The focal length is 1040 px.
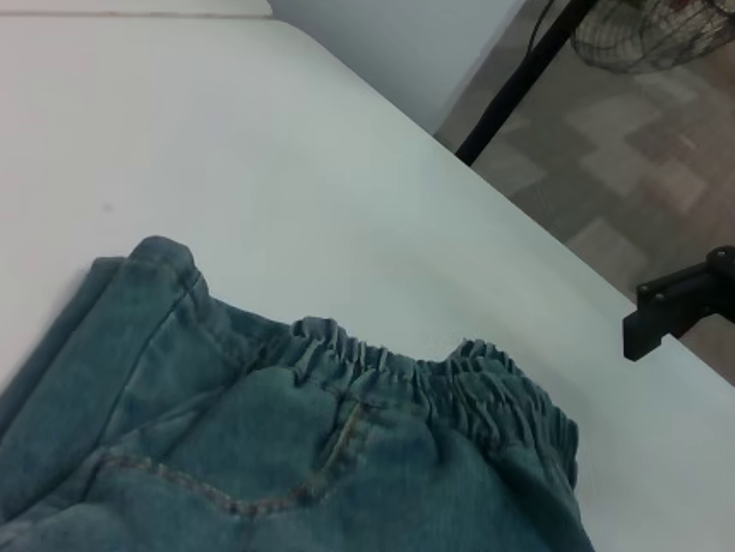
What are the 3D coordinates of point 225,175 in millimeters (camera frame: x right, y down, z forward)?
(-81, -57, 605)

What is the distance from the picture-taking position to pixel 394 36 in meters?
0.923

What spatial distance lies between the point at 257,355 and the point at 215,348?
17mm

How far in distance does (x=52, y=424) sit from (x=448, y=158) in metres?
0.556

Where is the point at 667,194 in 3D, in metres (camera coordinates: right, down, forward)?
(1.112, -0.302, 3.847)

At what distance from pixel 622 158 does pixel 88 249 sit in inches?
141.68

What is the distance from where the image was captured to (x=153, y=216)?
1.728 feet

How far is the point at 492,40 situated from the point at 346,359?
1.809 feet

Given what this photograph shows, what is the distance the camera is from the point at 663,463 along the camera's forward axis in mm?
624

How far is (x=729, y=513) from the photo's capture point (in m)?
0.619

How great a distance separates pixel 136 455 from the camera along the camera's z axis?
331mm

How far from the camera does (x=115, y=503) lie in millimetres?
299

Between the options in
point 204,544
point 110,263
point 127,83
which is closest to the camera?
point 204,544

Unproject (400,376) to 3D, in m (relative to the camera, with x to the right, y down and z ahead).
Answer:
(0.013, 0.040, 0.409)

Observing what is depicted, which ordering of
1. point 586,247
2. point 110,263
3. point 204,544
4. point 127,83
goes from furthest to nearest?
point 586,247 → point 127,83 → point 110,263 → point 204,544

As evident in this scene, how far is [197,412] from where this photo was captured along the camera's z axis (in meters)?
0.369

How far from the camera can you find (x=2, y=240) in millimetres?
445

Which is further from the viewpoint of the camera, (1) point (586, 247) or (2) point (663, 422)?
(1) point (586, 247)

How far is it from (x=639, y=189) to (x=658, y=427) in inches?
124.61

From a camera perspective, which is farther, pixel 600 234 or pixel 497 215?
pixel 600 234

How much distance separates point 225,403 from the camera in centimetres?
36.4

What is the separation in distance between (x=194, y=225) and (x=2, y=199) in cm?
10.3
